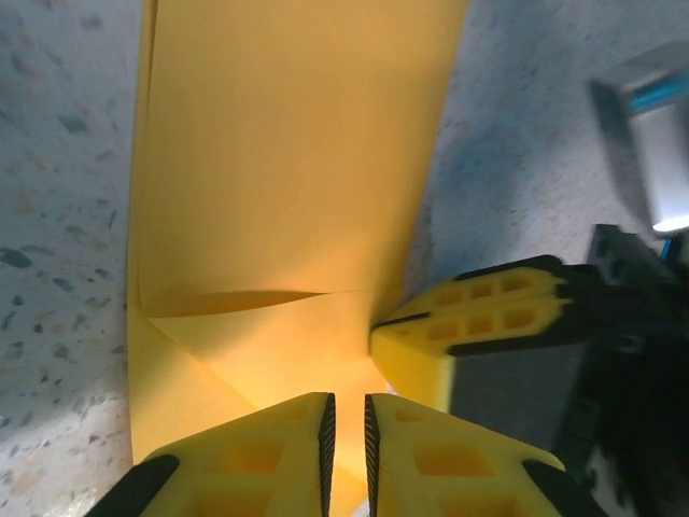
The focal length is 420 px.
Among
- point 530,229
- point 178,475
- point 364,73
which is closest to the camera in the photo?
point 178,475

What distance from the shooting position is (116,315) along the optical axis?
90 mm

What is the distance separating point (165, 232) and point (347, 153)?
0.06 metres

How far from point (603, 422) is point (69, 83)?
0.16 metres

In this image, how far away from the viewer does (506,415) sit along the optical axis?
123mm

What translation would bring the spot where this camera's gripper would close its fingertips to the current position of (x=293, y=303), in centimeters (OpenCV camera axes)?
(-1.6, -2.1, 3.0)

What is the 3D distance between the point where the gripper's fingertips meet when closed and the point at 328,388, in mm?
55

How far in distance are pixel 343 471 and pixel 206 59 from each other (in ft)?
0.50

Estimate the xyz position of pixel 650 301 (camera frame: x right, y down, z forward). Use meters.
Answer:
(0.085, 0.012, 0.115)

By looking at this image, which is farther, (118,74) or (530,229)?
(530,229)

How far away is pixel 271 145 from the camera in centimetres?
10.3

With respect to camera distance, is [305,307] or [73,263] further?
[305,307]

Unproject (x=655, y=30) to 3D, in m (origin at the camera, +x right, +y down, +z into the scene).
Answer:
(0.193, -0.141, 0.258)

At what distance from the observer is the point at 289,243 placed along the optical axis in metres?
0.12

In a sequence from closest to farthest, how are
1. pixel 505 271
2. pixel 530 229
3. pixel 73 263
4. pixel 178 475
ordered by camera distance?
pixel 178 475
pixel 73 263
pixel 505 271
pixel 530 229

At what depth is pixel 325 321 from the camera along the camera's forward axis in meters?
0.14

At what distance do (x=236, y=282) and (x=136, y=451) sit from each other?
0.159ft

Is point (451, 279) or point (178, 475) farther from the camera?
point (451, 279)

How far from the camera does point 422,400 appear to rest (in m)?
0.13

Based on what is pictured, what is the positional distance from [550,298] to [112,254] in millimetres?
119

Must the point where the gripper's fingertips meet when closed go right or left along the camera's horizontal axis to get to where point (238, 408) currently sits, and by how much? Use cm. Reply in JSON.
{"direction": "left", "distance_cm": 3.2}

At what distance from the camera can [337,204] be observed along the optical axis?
124 millimetres

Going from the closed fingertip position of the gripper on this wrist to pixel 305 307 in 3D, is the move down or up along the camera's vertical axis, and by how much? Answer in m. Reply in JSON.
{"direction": "up", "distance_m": 0.019}

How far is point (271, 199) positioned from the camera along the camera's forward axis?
108mm

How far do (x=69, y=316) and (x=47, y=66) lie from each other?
1.84 inches

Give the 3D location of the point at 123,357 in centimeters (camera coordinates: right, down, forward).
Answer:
(-5.0, 2.2, 9.4)

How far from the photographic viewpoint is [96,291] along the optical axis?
0.282 feet
